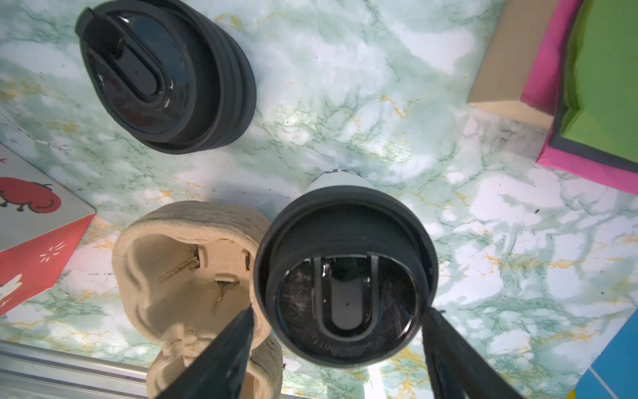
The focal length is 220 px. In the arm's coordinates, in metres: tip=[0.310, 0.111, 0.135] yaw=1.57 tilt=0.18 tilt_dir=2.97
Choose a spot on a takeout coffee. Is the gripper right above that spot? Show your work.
Takeout coffee: pixel (345, 242)
Spot straight below the gripper: (334, 319)
Gap right in the image ≈ 0.004 m
Gap up in the image ≈ 0.035 m
Image right, in the arm's axes = (cos(yaw), sin(yaw)) = (cos(1.57), sin(1.57)) = (0.001, 1.000)
Image up, in the arm's axes = (-sin(yaw), cos(yaw)) = (-1.000, 0.001)
Move = gap right × image right + gap up × image up = 0.004 × (0.001, 1.000) + 0.035 × (-1.000, 0.001) = (-0.035, 0.004) m
New position = tip + move = (0.310, 0.111) + (-0.035, 0.004) = (0.275, 0.115) m
Distance to move = √((-0.035)² + 0.004²) = 0.035 m
Lined up (within 0.02 m)? 0.035 ≥ 0.02, so no
